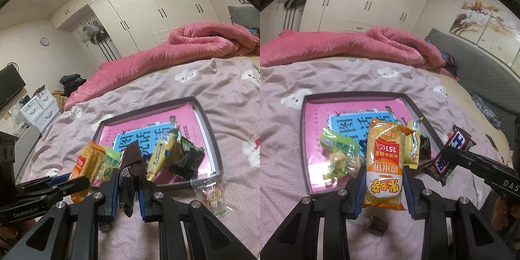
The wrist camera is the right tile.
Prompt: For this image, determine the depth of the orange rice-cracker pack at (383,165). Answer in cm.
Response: 10.7 cm

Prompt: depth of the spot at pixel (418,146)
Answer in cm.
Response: 22.8 cm

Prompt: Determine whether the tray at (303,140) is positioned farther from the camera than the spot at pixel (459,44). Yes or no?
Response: No

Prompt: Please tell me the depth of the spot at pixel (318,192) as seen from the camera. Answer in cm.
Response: 12.9 cm

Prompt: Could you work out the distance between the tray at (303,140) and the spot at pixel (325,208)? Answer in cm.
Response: 17.4 cm

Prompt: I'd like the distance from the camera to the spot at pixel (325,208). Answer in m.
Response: 0.060 m

